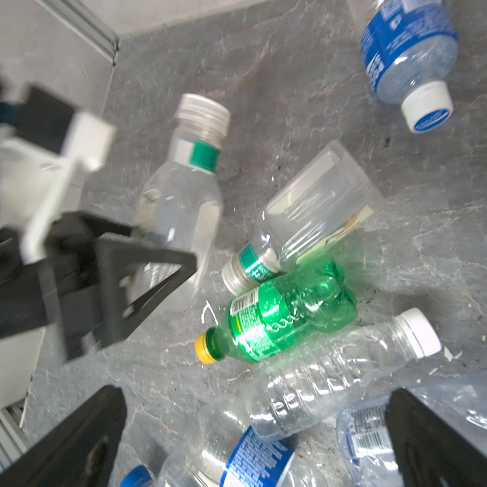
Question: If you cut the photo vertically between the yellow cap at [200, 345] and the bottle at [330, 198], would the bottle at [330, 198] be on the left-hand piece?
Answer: No.

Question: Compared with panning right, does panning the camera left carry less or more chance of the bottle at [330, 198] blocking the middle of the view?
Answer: Less.

